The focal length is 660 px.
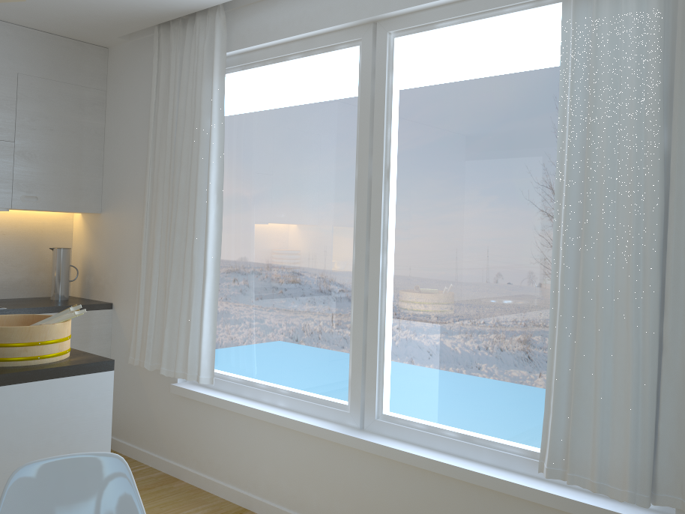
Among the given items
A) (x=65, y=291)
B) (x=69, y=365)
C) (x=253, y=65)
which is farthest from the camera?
(x=65, y=291)

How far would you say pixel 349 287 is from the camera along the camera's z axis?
3.23 m

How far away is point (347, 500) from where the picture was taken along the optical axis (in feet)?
10.2

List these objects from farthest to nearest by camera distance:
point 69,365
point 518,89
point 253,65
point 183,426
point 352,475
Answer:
point 183,426
point 253,65
point 352,475
point 518,89
point 69,365

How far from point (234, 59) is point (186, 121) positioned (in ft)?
1.49

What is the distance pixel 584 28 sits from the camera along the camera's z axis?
233 centimetres

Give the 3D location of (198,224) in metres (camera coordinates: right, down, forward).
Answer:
(-0.80, -0.18, 3.72)

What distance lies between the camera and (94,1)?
11.9ft

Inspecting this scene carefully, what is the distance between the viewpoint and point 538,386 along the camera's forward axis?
260 centimetres

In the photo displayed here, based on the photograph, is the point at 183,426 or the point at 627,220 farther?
the point at 183,426

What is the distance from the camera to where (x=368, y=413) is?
3.11 meters

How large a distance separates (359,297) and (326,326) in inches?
11.3

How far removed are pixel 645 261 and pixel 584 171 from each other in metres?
0.40

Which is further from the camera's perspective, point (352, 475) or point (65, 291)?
point (65, 291)

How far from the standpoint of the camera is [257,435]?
3.52 m

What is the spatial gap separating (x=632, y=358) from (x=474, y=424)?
0.83 meters

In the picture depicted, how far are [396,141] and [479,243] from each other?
0.64m

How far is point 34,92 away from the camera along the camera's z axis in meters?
4.19

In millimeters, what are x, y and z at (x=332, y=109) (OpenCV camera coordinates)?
(-51, -741, 3302)

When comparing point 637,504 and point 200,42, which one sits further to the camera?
point 200,42

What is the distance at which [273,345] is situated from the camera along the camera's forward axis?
11.7 ft

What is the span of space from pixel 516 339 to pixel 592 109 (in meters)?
0.94

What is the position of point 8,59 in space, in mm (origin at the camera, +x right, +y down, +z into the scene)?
(-2069, -1223, 4061)
